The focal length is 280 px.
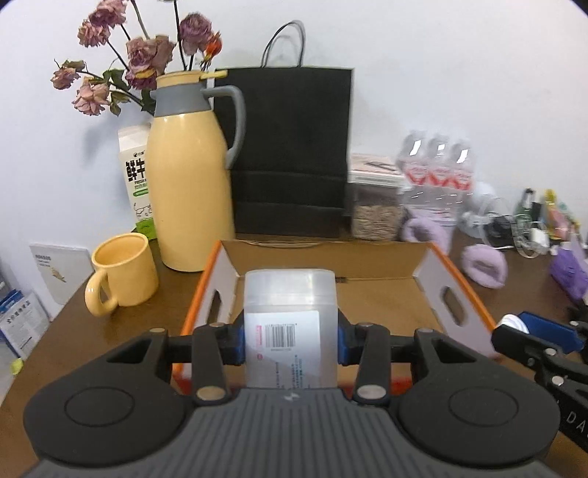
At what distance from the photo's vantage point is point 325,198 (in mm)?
515

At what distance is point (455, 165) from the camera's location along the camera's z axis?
0.537m

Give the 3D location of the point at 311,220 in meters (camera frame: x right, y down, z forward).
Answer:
(0.037, -0.049, 0.537)

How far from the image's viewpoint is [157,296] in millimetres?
378

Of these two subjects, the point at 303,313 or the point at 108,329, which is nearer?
the point at 303,313

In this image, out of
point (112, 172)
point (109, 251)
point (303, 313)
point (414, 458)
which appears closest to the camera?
point (414, 458)

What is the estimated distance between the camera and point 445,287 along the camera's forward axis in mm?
343

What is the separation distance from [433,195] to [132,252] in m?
0.617

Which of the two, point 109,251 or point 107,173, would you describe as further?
point 107,173

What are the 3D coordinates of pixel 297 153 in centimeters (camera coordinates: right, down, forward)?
(0.9, -16.8, 48.2)

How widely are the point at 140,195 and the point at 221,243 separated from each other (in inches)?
9.00

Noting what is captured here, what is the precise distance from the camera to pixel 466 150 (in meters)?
0.517

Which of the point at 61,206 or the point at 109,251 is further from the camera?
the point at 61,206

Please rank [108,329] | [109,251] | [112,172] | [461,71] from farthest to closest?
[112,172] > [461,71] > [109,251] > [108,329]

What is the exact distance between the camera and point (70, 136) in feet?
1.852

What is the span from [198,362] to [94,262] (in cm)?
34.7

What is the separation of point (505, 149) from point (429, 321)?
541mm

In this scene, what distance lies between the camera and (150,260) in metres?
0.373

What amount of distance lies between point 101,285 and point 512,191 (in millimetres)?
953

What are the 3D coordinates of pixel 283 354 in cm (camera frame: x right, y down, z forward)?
(-0.4, 4.6, 10.9)

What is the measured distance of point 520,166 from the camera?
1.773 ft

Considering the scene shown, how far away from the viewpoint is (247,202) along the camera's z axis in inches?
20.99

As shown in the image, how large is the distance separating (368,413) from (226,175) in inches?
15.91
